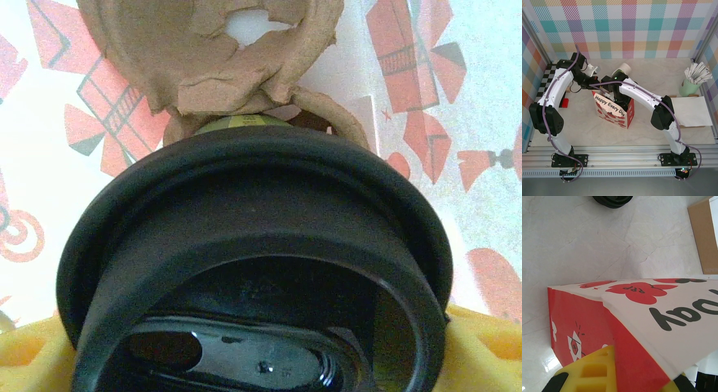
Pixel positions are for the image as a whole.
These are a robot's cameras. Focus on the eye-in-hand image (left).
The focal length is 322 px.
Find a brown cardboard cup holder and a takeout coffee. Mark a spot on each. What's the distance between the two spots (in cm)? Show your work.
Brown cardboard cup holder: at (212, 49), depth ≈ 15.1 cm
Takeout coffee: at (253, 220), depth ≈ 5.7 cm
Gap in the image plane ≈ 7.7 cm
Depth gap = 15.1 - 5.7 = 9.4 cm
Straight-line distance = sqrt(gap in the image plane^2 + depth gap^2) = sqrt(7.7^2 + 9.4^2) = 12.2 cm
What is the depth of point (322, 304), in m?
0.074
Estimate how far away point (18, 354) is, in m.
0.070
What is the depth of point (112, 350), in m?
0.061
